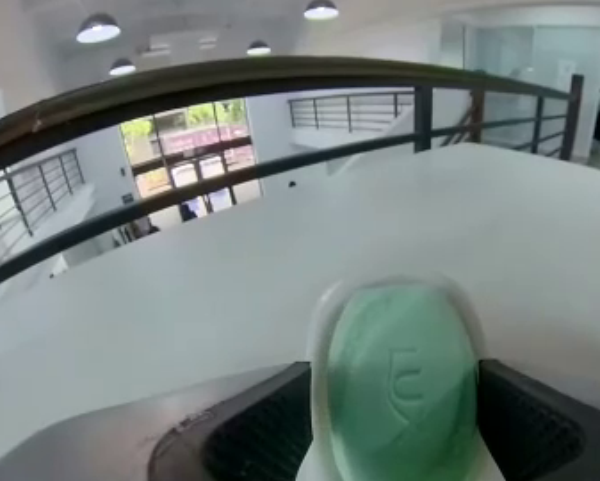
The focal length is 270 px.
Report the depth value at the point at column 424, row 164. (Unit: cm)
60.6cm

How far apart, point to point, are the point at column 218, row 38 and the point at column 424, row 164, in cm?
743.5cm

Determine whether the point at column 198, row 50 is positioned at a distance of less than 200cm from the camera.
no

